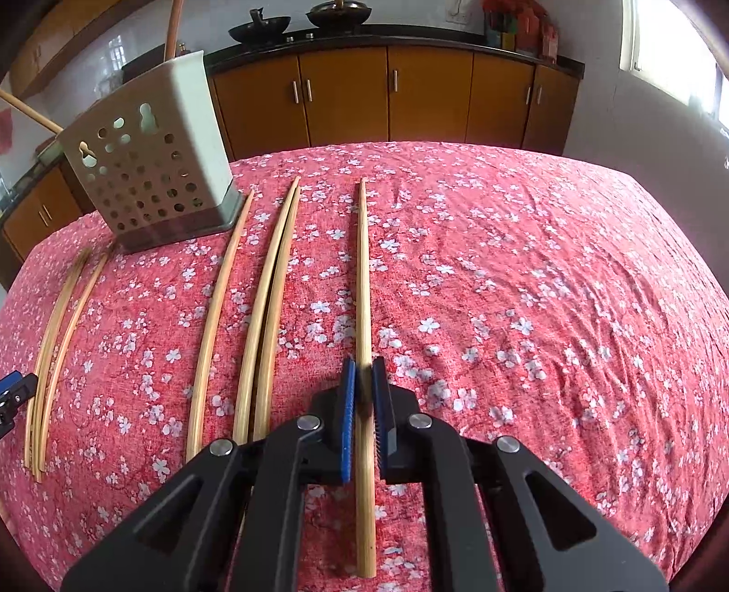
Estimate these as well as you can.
Prompt: Report the depth difference of the flowered red tablecloth near (x=526, y=283) with respect to point (x=344, y=523).
Response: Something like 7.4 cm.

Prompt: Report the depth difference of the single chopstick near (x=363, y=283) with respect to point (x=451, y=503).
Response: Something like 11.4 cm.

Prompt: Report the depth difference of point (x=421, y=257) with respect to point (x=506, y=411).
Response: Something like 6.5 cm.

Prompt: Report the depth difference of point (x=269, y=276) with respect to point (x=351, y=346).
Response: Something like 2.6 cm.

Prompt: What is the distance between the camera and point (x=409, y=124)?
Response: Somewhere near 118.5 cm.

